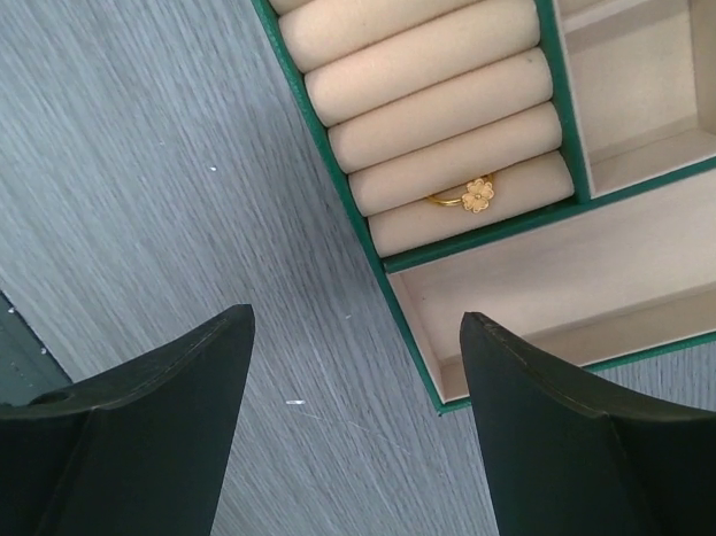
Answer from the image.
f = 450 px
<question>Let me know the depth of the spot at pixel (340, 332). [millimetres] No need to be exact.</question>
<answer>187 mm.</answer>
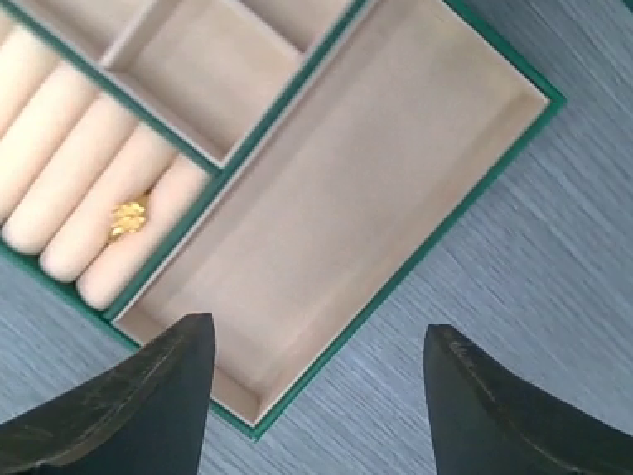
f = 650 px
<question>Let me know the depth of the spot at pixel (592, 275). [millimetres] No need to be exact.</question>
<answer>234 mm.</answer>
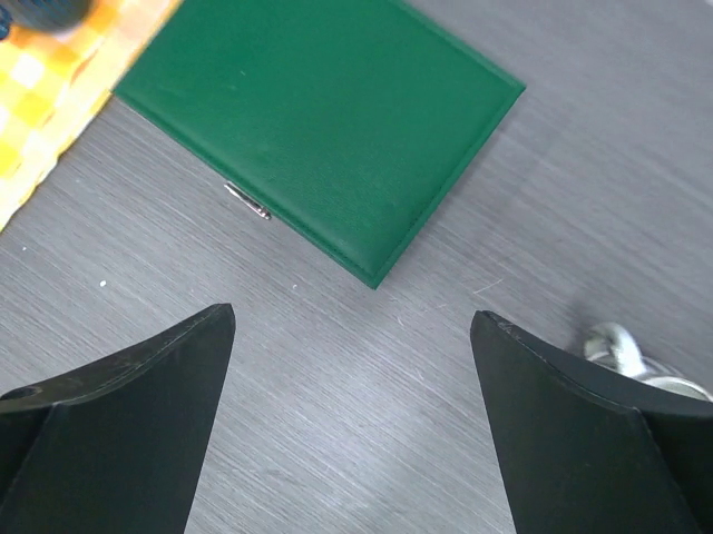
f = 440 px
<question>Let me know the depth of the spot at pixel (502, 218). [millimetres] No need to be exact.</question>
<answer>375 mm.</answer>
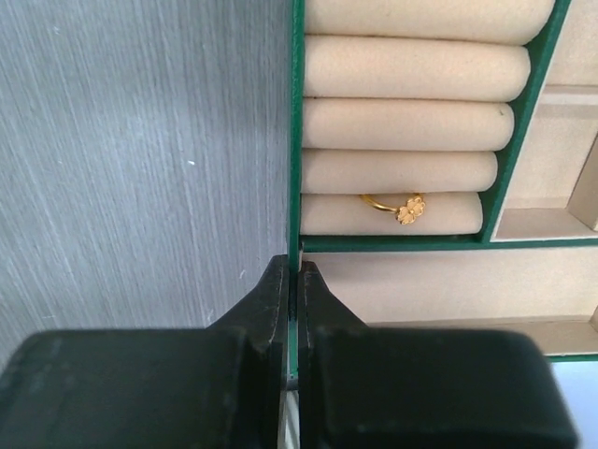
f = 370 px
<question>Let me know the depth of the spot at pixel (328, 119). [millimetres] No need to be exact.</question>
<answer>114 mm.</answer>
